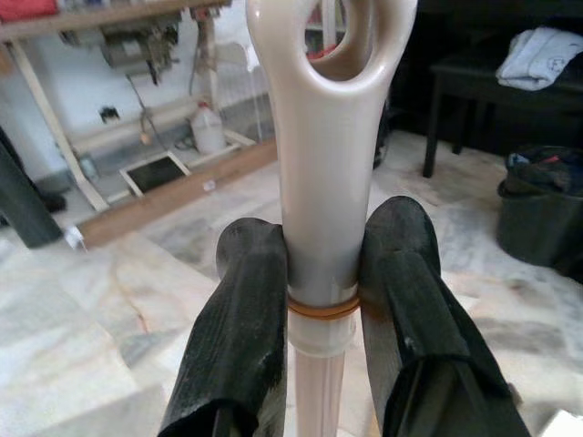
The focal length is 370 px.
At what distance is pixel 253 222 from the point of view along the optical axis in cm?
9.7

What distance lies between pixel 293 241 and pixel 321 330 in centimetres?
3.2

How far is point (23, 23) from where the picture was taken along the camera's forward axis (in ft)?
3.562

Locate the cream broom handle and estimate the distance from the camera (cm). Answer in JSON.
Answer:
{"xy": [320, 200], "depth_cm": 7.9}

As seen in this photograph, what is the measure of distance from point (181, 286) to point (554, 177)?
111.6 centimetres

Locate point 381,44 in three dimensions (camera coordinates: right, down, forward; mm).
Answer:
(15, -30, 65)

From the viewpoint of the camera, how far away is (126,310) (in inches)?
43.88

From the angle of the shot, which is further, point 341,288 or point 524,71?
point 524,71

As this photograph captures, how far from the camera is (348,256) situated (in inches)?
3.54

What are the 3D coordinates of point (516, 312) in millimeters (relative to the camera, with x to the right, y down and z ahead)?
(590, 255, 988)

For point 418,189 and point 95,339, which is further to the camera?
point 418,189

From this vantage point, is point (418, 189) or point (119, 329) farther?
point (418, 189)

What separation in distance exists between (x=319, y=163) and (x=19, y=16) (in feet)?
4.775

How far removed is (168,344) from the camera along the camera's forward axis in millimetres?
1009

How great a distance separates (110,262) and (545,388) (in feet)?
4.297

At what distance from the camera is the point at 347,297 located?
9.9 centimetres

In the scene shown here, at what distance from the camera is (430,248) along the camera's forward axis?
0.087 meters

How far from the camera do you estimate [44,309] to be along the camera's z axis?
1148mm
